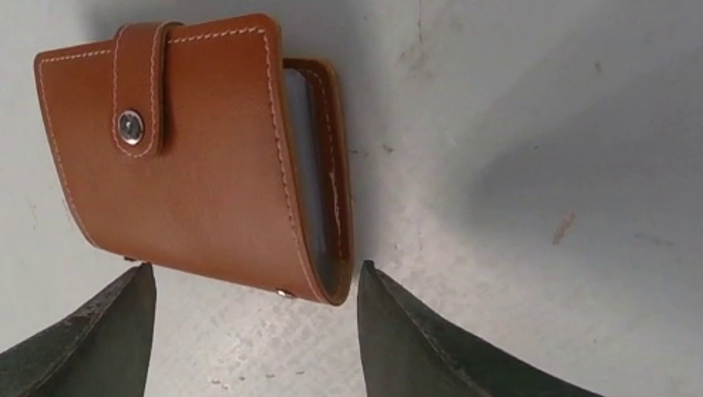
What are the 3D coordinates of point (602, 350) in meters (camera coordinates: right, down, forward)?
(0.057, 0.035, 0.151)

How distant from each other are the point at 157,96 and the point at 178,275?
0.08 metres

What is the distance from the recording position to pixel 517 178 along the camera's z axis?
147mm

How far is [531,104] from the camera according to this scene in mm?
139

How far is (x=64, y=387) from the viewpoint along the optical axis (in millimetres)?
74

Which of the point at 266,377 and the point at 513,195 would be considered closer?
the point at 513,195

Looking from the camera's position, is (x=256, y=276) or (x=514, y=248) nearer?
(x=514, y=248)

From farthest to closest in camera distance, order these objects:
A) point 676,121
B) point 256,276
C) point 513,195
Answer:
point 256,276, point 513,195, point 676,121

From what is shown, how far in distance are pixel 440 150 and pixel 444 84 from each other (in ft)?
0.05

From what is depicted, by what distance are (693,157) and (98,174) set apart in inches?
6.34

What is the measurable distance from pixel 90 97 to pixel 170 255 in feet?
0.18

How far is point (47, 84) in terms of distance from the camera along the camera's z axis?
0.19 meters

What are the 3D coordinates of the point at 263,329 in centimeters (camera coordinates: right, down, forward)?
(-3.1, 4.5, 20.9)

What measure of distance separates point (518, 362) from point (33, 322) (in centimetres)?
29.1

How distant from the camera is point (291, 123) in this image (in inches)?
5.93

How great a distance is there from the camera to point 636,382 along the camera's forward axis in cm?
15.0

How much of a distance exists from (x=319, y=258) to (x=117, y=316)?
71mm

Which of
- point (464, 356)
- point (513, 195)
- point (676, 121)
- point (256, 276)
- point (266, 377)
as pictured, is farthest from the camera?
point (266, 377)

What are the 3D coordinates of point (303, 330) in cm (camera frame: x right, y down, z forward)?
(-1.6, 4.3, 19.9)

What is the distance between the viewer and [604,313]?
0.15 m

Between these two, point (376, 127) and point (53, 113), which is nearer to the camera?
point (376, 127)

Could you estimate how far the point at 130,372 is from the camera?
11.4 centimetres

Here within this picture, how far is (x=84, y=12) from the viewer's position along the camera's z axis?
0.655 ft
